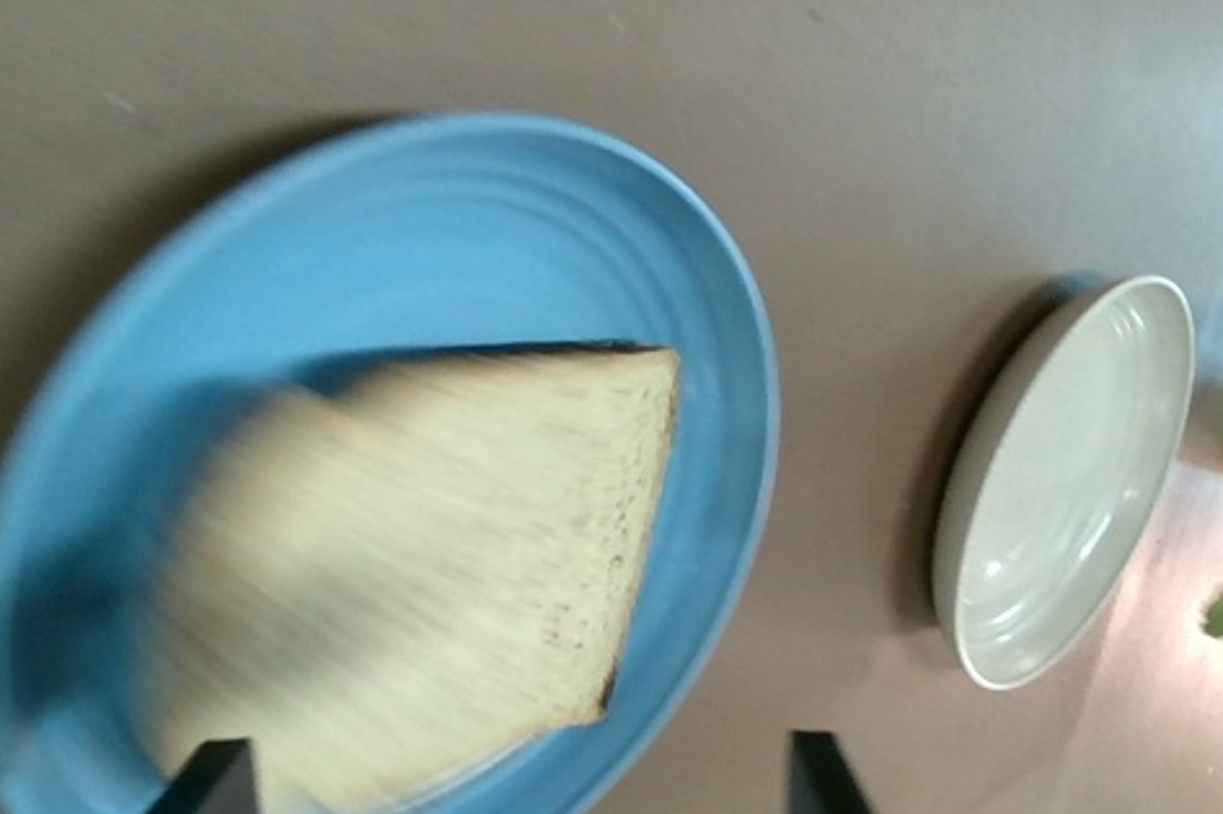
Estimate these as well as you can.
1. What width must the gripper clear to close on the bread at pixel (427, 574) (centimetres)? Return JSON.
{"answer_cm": 11.4}
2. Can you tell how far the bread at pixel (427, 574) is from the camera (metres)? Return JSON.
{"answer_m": 0.215}
